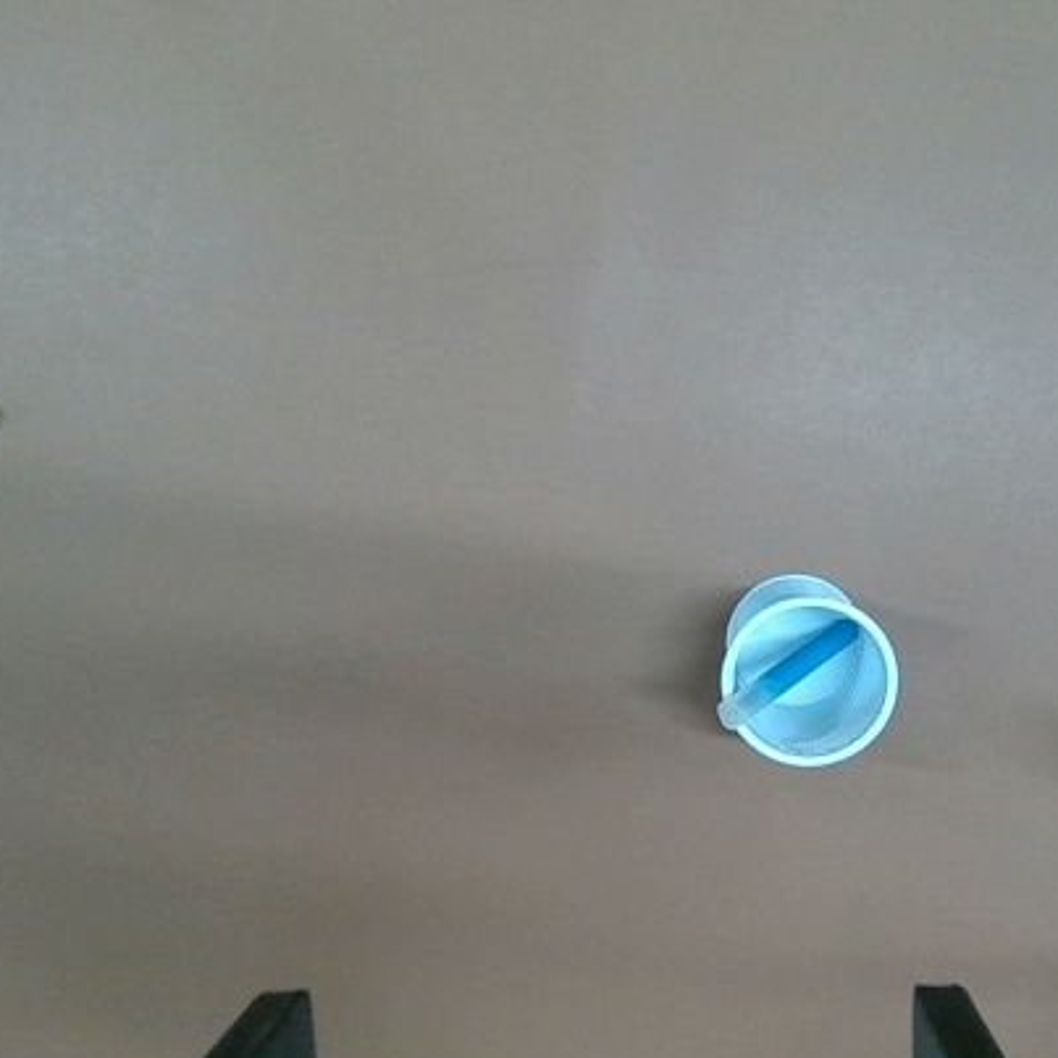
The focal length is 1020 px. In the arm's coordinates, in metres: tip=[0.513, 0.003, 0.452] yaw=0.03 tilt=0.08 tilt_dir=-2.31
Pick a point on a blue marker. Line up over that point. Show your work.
Blue marker: at (794, 670)
Spot straight below the gripper: (695, 603)
Gap right in the picture ≈ 0.055 m
Gap up in the picture ≈ -0.030 m
Picture right, in the arm's axes = (cos(yaw), sin(yaw)) = (cos(0.03), sin(0.03)) = (1.000, 0.030)
Picture up, in the arm's axes = (-sin(yaw), cos(yaw)) = (-0.030, 1.000)
Move = gap right × picture right + gap up × picture up = 0.055 × (1.000, 0.030) + (-0.030) × (-0.030, 1.000) = (0.056, -0.028) m
Target = tip + move = (0.513, 0.003) + (0.056, -0.028) = (0.569, -0.025) m
Distance to move = √(0.056² + (-0.028)²) = 0.063 m
Lined up already (within 0.02 m)? 0.063 ≥ 0.02, so no
